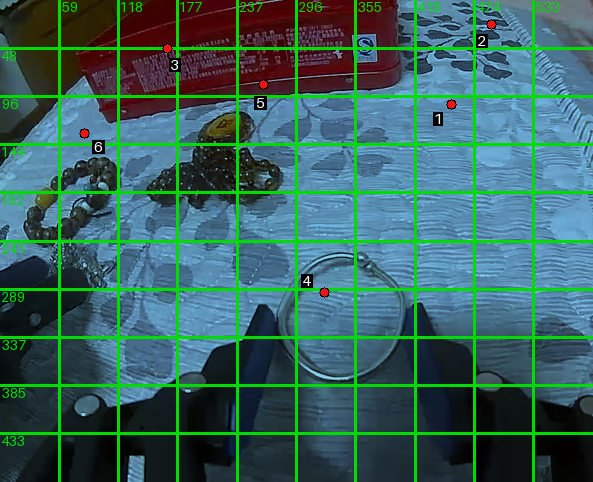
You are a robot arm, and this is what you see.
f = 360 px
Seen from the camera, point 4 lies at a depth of 13.9 centimeters.
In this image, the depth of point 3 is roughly 21.4 centimeters.
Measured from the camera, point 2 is 27.3 centimeters away.
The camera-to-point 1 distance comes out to 19.7 centimeters.
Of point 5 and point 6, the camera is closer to point 5.
